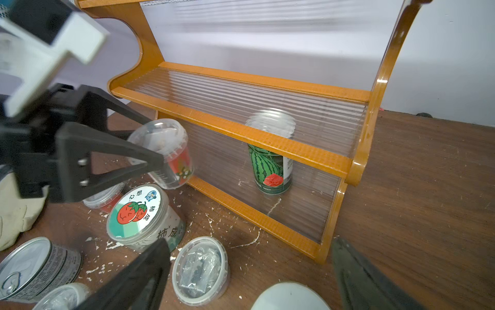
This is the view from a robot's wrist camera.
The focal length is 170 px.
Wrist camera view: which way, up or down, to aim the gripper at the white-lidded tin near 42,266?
Down
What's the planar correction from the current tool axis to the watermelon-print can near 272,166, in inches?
Right: 1.3 inches, down: 1.9 inches
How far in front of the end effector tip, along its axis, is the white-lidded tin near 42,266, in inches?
3.4 inches
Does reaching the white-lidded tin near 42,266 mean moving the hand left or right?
Left
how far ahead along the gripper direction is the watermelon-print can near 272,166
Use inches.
6.3 inches
